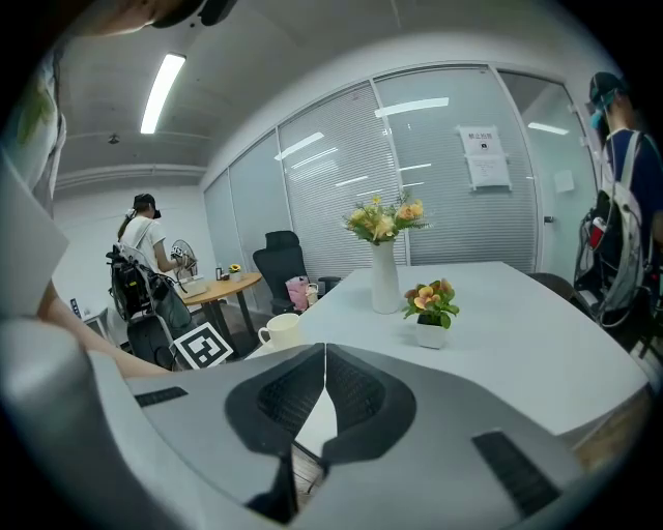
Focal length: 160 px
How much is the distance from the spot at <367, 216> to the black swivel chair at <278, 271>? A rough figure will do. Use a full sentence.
The black swivel chair at <278, 271> lies at a distance from the spot at <367, 216> of about 1.1 metres.
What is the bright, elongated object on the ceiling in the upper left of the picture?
A strip light
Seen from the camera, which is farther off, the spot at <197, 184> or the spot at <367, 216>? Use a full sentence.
Comparing the spot at <367, 216> and the spot at <197, 184>, the more distant object is the spot at <197, 184>.
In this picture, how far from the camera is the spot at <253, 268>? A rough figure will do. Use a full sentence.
The distance between the lens and the spot at <253, 268> is 2.0 metres.
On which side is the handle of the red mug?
The mug is white rather than red, and its handle is on the left.
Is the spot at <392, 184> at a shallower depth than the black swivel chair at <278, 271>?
Yes
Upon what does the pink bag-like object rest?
A black office chair
